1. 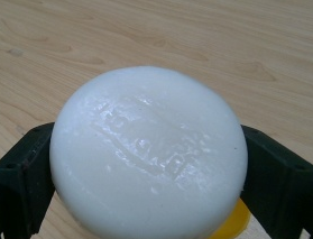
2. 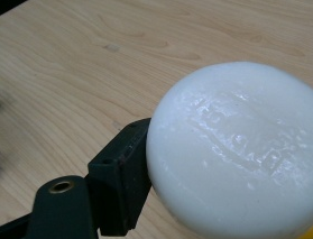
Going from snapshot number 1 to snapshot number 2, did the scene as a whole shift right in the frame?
Yes.
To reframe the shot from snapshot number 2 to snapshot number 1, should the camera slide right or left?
Right.
